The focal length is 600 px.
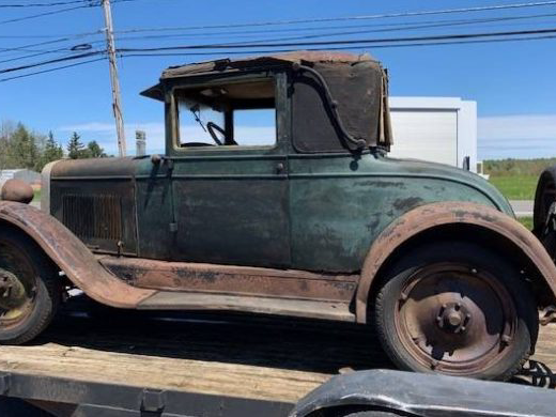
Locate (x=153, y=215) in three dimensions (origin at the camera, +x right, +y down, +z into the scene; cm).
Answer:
(-81, 5, 389)

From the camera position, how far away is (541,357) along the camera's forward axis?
3530 mm

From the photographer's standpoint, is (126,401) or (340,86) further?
(340,86)

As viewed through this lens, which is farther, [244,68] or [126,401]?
[244,68]

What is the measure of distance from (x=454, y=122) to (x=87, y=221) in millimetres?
25256

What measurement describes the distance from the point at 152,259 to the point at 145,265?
0.33 feet

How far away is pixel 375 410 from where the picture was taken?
2.42m

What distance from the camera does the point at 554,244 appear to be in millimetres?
3304

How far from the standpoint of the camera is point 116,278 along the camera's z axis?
385 cm

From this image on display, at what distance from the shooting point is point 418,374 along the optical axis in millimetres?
2580

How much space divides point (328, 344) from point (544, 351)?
4.21 feet

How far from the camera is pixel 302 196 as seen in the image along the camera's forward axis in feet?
11.4

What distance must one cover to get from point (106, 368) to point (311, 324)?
1.47 metres

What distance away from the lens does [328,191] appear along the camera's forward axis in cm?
345

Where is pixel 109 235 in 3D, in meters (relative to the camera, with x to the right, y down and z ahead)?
(-1.15, 0.19, 4.08)

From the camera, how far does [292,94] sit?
3.52m

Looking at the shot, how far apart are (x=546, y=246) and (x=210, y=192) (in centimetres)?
195

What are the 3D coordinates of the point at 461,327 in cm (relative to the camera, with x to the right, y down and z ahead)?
(93, 60, 308)

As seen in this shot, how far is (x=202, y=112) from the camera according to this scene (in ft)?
13.2

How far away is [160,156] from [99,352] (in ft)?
4.13
